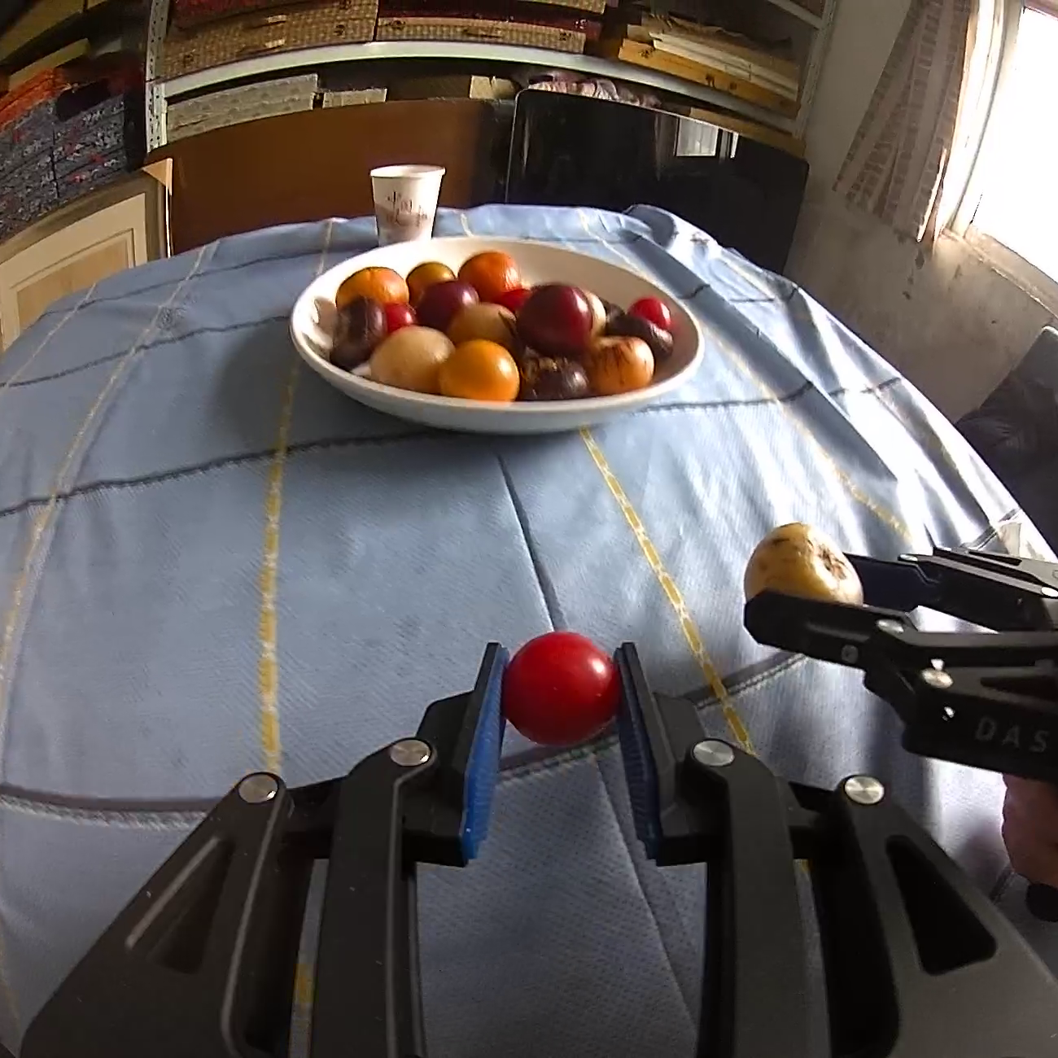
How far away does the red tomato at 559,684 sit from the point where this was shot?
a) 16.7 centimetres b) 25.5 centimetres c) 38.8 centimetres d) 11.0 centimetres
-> d)
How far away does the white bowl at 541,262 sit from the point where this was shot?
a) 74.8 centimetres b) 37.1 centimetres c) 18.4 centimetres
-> b)
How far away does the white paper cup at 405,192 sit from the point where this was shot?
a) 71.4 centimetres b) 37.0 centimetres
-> b)
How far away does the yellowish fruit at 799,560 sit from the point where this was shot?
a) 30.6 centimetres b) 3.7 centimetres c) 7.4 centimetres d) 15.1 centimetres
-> d)
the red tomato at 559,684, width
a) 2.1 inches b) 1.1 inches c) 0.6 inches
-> b)
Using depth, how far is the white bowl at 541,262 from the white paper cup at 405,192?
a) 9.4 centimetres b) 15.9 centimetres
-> b)
